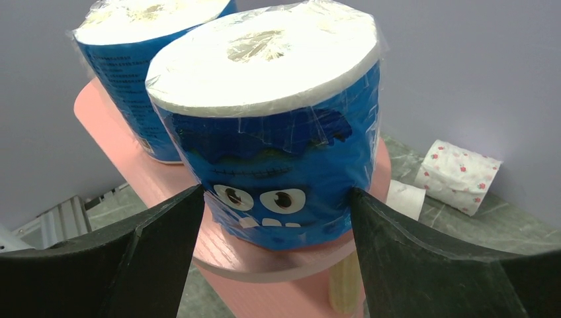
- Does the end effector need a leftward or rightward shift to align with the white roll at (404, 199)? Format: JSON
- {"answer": "right"}
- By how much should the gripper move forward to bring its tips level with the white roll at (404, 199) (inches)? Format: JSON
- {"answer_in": 7.1}
